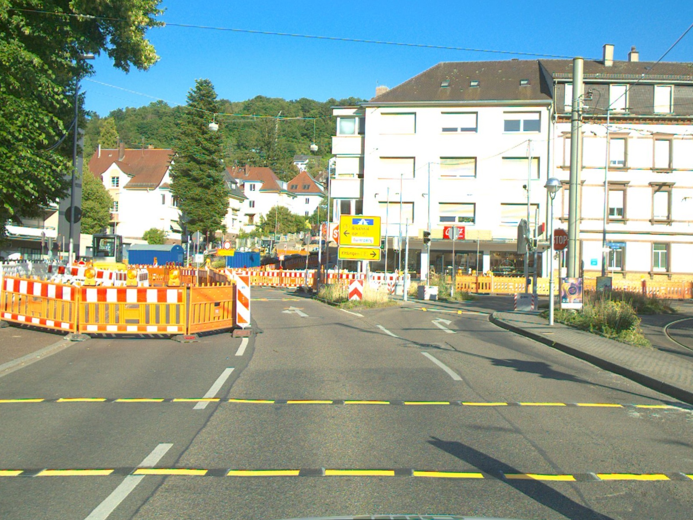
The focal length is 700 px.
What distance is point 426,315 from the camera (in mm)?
22186

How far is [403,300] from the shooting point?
30.3m

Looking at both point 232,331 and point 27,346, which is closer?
point 27,346

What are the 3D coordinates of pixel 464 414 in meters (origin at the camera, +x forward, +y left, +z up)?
(7.38, -1.25, -1.56)

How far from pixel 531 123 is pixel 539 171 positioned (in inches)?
248

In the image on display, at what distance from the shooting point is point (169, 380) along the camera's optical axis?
30.6ft

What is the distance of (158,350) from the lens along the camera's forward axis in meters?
12.6

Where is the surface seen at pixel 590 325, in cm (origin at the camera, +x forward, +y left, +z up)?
(1671, -589, -150)

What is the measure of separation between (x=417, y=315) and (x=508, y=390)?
13.5 m

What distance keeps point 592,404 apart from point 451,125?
41580 mm

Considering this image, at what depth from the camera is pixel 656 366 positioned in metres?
10.6

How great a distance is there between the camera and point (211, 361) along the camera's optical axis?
36.7 feet

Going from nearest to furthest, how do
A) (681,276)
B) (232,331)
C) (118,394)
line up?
(118,394) < (232,331) < (681,276)

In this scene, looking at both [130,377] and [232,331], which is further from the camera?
[232,331]

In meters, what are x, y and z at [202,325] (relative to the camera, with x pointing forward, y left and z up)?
(14.70, 3.01, -1.29)

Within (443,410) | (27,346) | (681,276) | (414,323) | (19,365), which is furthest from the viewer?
(681,276)

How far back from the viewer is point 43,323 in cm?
1488

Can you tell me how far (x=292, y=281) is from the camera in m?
44.9

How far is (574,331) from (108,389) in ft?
36.9

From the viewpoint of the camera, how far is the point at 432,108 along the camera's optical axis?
4809 centimetres

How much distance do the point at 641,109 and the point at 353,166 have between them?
19.9 metres

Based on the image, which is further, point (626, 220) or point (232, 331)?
point (626, 220)

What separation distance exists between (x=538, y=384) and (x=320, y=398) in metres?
3.09
